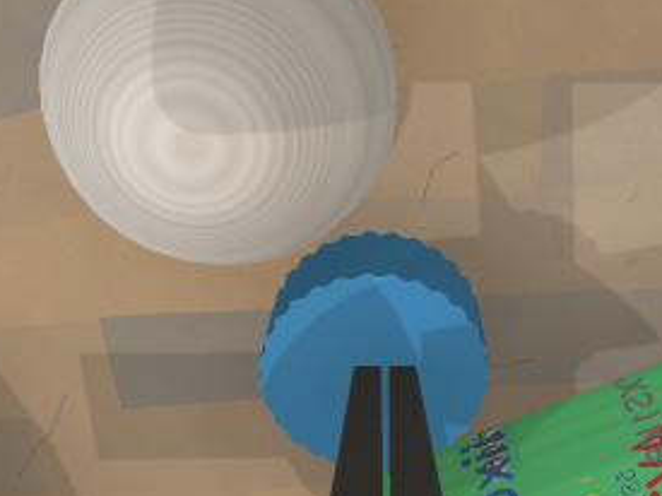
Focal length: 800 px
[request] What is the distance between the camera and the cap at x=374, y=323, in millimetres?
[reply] ~121 millimetres
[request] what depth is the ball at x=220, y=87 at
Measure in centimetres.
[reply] ~8.1 centimetres
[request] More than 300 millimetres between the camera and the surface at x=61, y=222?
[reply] Nope
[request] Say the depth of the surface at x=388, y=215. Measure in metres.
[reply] ~0.130 metres
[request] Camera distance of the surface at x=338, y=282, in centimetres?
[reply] ~11.9 centimetres
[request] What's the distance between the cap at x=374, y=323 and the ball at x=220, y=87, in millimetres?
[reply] ~52 millimetres
